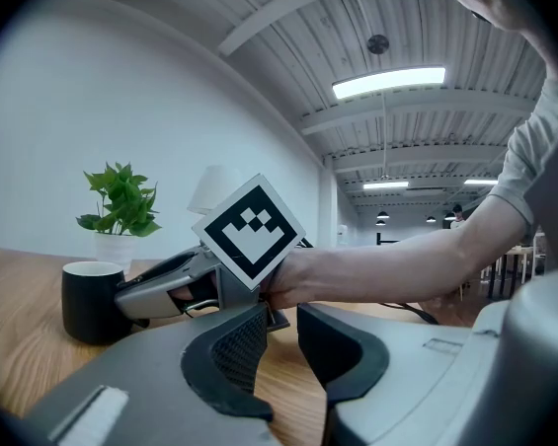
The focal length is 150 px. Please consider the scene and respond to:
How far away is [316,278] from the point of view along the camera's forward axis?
5.19 inches

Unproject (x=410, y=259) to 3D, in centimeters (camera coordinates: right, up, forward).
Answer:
(11.4, -3.1, 10.4)

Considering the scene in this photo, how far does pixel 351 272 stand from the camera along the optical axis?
121 millimetres

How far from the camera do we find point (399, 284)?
0.103 m

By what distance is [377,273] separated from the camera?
11.1 centimetres

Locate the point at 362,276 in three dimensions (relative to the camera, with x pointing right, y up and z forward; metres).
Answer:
(0.073, -0.046, 0.116)

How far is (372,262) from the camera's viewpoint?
0.381 ft

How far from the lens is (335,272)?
127mm

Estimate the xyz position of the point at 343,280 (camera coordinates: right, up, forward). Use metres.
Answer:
(0.057, -0.051, 0.122)

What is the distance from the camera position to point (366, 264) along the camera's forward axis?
0.388ft

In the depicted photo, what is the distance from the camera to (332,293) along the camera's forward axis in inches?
4.95

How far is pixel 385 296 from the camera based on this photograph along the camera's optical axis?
10.7 cm
